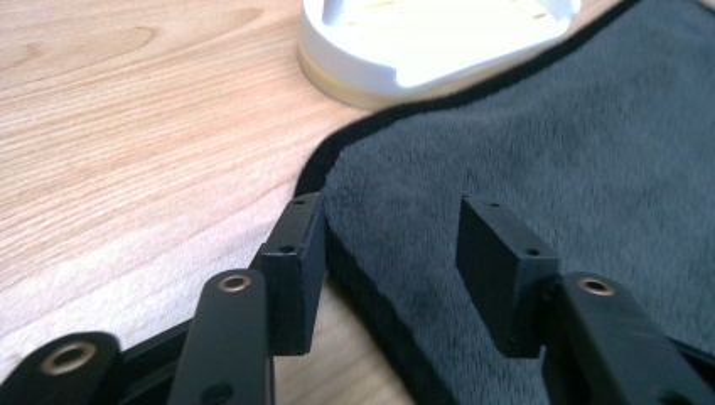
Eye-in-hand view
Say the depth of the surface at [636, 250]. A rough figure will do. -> ~15 cm
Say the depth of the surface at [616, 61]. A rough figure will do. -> ~23 cm
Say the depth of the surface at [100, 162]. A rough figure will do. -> ~12 cm
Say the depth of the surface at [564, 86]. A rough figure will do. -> ~20 cm
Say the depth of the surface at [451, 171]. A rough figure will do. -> ~15 cm
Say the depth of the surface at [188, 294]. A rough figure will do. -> ~11 cm
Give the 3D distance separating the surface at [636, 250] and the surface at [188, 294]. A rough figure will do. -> ~17 cm
